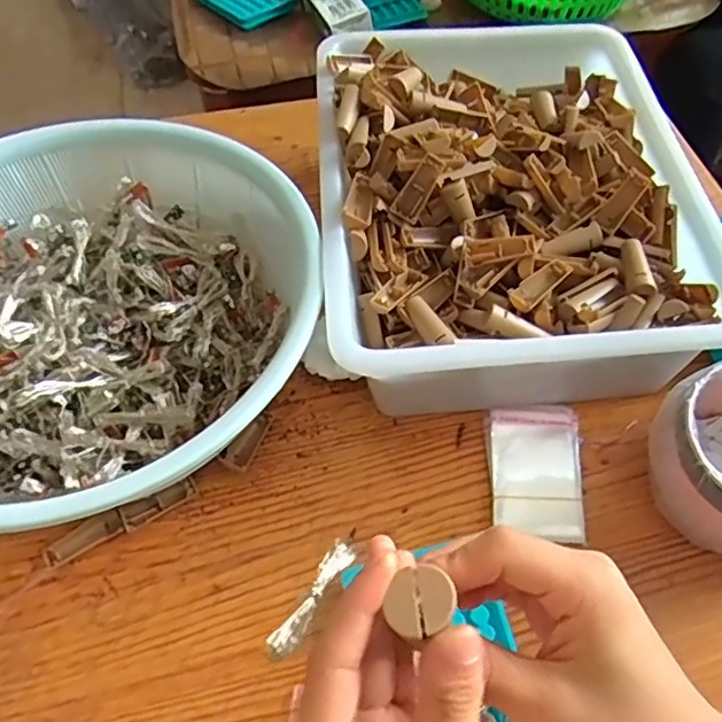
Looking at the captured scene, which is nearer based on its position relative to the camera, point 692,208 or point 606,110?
point 692,208

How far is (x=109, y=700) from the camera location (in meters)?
0.42

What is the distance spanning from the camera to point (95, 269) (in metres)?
0.53

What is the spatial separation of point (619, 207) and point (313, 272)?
238 millimetres

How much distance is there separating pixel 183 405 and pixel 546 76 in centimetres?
49.1

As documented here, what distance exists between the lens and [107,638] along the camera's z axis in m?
0.44

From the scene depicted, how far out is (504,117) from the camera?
1.845ft

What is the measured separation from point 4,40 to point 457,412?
171.1cm

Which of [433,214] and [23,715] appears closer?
[23,715]

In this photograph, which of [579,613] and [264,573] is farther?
[264,573]

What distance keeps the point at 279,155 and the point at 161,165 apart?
15.9 centimetres

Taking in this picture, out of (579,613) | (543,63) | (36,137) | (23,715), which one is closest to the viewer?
(579,613)

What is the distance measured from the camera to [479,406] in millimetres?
499

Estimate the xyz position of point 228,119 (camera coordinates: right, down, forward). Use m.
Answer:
(-0.138, -0.258, 0.712)

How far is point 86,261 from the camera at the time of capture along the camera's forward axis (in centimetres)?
53.6

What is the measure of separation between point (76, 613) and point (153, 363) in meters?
0.17

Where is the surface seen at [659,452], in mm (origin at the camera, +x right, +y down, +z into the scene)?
(206, 63, 432)

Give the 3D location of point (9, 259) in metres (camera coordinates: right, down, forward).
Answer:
(-0.269, -0.079, 0.538)

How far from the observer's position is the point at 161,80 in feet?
5.06

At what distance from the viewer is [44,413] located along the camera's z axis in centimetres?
46.1

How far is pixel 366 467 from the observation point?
48.7 centimetres

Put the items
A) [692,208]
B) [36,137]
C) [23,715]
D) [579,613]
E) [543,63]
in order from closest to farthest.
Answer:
1. [579,613]
2. [23,715]
3. [692,208]
4. [36,137]
5. [543,63]

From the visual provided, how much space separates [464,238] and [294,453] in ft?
0.67
